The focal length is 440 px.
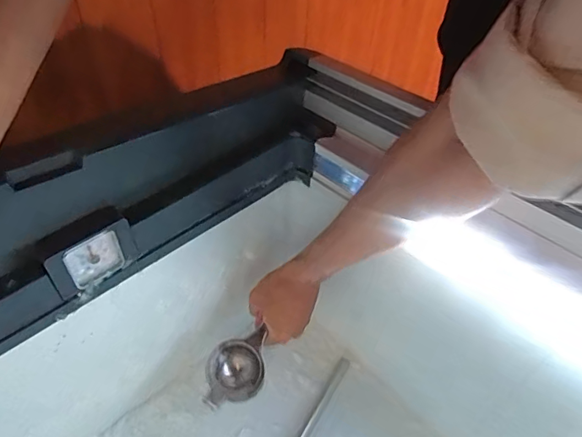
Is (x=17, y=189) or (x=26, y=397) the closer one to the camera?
(x=17, y=189)

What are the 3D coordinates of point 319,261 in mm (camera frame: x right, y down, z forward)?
(26, 42, 436)

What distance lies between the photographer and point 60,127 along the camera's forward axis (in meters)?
0.530

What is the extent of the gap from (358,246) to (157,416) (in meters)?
0.368

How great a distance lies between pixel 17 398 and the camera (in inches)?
15.69

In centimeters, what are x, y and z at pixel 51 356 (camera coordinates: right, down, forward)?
(-23.7, 13.6, 40.2)

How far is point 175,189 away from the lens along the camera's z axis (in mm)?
434

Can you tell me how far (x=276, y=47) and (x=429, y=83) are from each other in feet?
1.933

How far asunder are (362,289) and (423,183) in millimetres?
379

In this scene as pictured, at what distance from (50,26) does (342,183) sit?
31.9cm

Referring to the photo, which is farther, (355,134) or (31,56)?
(355,134)

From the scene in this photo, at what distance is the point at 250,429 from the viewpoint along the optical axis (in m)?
0.556

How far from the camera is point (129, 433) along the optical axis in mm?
537

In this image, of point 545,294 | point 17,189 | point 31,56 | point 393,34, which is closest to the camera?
point 31,56

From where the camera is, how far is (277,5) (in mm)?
731

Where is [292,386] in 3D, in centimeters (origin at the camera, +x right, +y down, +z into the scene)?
(0.1, 23.0, 59.8)

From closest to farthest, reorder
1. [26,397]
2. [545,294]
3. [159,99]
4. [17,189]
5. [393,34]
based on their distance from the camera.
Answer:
[17,189]
[26,397]
[545,294]
[159,99]
[393,34]

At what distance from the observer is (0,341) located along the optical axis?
0.345m

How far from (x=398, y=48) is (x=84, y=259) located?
89.3 centimetres

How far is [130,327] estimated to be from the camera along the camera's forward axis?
1.528 ft

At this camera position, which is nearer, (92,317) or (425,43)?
(92,317)

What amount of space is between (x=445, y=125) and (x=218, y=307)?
372 mm

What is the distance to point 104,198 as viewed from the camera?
38.4cm
